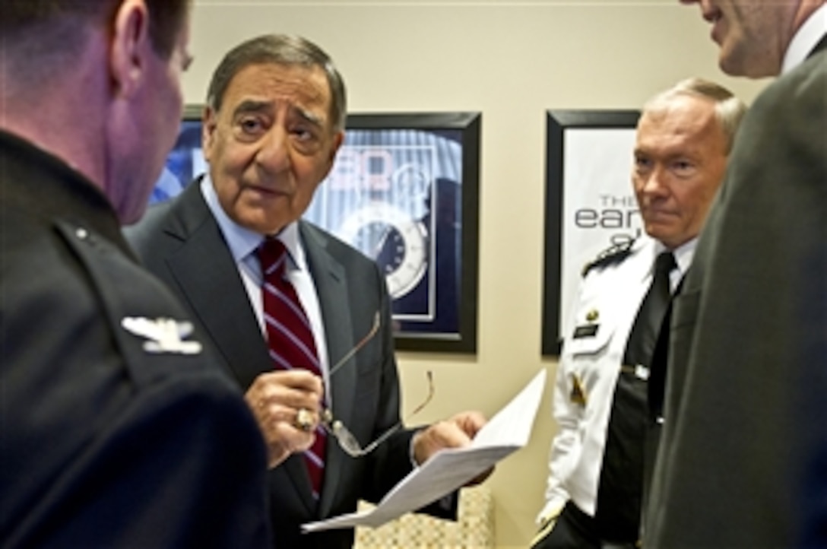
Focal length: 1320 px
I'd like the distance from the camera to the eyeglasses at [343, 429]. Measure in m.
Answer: 1.5 m
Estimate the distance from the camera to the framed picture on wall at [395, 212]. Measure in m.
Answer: 2.3 m
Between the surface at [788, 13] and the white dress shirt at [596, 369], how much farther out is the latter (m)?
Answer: 0.7 m
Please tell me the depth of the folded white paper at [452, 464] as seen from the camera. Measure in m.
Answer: 1.3 m
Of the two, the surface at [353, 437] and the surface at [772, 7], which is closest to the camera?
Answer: the surface at [772, 7]
